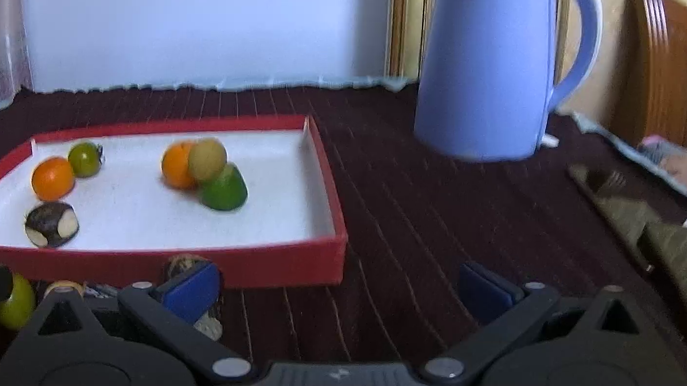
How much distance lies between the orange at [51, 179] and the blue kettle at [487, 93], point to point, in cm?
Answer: ~41.1 centimeters
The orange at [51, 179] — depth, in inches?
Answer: ~9.5 inches
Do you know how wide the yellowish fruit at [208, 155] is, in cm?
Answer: ~3.0 centimeters
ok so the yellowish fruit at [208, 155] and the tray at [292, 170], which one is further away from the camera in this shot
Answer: the tray
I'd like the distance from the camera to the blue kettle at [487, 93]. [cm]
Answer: ~33.0 centimeters
